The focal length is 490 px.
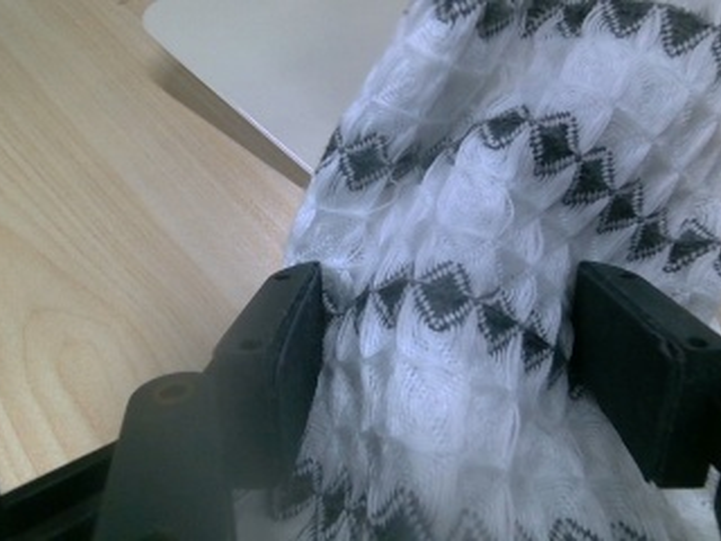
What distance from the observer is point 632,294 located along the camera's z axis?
0.245 feet

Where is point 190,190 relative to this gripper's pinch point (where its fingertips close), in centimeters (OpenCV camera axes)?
(-6.6, -2.9, 2.9)

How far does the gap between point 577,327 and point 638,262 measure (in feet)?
0.060

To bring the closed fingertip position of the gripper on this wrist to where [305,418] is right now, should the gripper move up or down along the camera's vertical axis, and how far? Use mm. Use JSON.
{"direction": "down", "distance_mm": 18}

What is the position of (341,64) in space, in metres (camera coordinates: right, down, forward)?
(-0.006, -0.066, 0.157)

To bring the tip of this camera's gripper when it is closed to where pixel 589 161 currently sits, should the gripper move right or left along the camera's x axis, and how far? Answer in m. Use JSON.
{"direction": "right", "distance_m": 0.020}

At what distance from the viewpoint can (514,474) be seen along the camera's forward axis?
0.072m

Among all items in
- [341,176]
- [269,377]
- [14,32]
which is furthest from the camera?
[14,32]

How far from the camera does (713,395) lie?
0.061 metres

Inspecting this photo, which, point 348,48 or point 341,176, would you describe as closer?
point 341,176

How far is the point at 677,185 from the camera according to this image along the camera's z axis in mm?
86

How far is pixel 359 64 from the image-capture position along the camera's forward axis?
0.156 m

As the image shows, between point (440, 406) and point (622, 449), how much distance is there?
0.035 meters

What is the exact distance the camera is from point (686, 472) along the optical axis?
0.212ft

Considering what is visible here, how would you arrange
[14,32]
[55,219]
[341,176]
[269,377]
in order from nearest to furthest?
1. [269,377]
2. [341,176]
3. [55,219]
4. [14,32]

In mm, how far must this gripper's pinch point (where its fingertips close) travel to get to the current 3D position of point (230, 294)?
52

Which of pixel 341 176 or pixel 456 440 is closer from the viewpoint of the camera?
pixel 456 440

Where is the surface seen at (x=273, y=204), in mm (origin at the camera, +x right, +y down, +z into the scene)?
(-23, -18, 135)

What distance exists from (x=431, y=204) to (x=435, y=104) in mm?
19

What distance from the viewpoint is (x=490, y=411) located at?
7.3 cm

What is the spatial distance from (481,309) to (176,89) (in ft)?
0.430

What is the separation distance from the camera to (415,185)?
90mm

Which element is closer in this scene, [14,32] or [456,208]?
[456,208]

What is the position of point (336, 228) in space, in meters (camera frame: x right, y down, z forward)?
(-0.004, -0.008, 0.095)

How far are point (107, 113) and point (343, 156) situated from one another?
0.105m

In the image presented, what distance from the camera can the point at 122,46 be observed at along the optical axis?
0.174 meters
